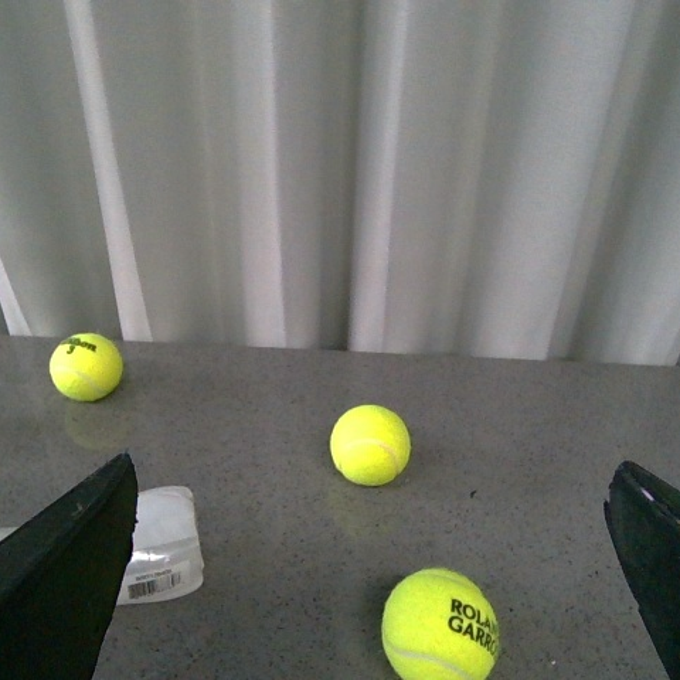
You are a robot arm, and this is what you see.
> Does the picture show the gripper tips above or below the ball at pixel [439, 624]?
above
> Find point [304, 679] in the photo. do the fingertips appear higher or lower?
higher
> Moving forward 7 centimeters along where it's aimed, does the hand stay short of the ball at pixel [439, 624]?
yes
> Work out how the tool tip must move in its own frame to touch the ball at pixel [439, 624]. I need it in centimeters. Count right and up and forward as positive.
6, -21, 11
